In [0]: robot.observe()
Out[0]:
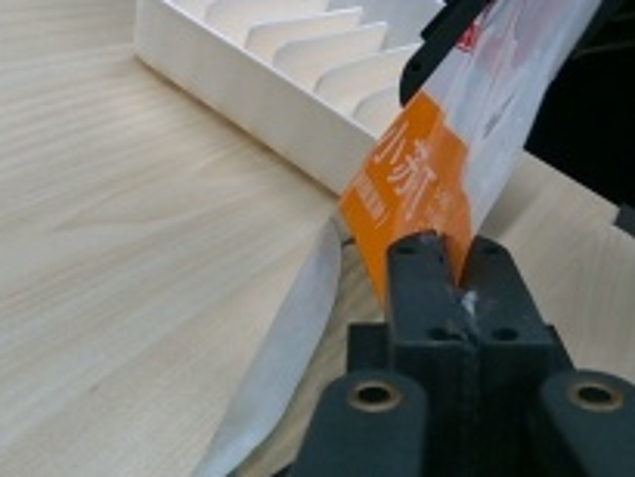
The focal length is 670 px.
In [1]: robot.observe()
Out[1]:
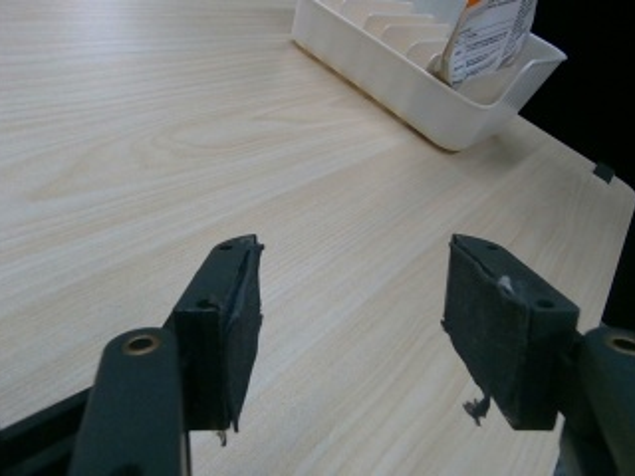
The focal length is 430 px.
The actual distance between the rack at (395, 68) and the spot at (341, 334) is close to 10.2 inches.
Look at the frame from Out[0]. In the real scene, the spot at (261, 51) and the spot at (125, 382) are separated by 8.3 inches, point to point.
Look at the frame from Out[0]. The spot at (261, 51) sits 15.2 inches from the camera.
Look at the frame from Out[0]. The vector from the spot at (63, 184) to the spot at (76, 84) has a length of 3.7 inches.
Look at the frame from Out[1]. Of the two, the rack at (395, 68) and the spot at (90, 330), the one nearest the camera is the spot at (90, 330).
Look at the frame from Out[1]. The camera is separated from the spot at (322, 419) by 6.7 inches.
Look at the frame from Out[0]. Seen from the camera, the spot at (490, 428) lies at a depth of 3.1 inches.
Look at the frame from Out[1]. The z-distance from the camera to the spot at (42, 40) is 11.5 inches.
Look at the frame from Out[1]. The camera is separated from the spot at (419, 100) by 14.4 inches.
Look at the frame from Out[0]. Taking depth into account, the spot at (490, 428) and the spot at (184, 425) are 7.1 inches apart.
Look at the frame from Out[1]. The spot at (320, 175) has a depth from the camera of 11.5 inches.
